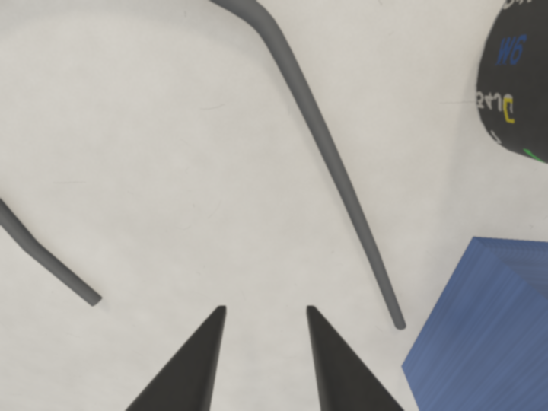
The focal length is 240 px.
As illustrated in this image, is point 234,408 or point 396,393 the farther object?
point 234,408

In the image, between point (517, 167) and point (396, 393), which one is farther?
point (396, 393)

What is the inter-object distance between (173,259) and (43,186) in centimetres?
6.9

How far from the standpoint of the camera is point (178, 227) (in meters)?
0.12

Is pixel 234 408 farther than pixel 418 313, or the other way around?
pixel 234 408

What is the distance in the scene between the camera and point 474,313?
0.12 metres

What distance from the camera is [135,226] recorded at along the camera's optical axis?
125 mm

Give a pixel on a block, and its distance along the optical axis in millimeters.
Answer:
(486, 332), 109 millimeters

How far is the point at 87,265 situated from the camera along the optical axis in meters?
0.14

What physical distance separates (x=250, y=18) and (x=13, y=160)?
12.1 centimetres

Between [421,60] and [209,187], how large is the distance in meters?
0.10

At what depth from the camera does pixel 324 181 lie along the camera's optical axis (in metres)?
0.11

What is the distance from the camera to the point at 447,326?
13.3 cm

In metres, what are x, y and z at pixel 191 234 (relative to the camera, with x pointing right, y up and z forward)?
(-0.043, -0.015, 0.126)

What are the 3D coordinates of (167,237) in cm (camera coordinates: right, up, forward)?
(-5.5, -1.7, 12.7)

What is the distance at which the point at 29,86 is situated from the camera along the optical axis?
95 millimetres

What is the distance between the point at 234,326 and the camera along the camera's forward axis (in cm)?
16.0

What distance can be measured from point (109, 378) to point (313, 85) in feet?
0.84
